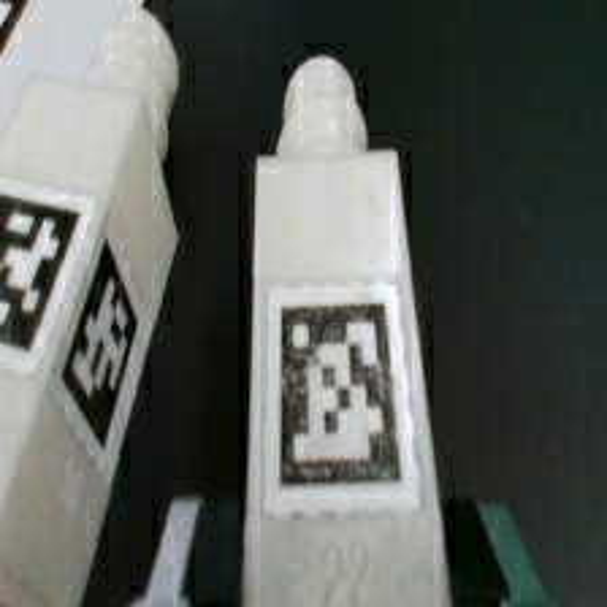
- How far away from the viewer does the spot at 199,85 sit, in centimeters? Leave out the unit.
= 14.7
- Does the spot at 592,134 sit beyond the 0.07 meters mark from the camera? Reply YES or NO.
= YES
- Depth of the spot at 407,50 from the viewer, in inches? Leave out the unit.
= 5.9
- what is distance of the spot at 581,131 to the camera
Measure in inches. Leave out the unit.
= 5.3
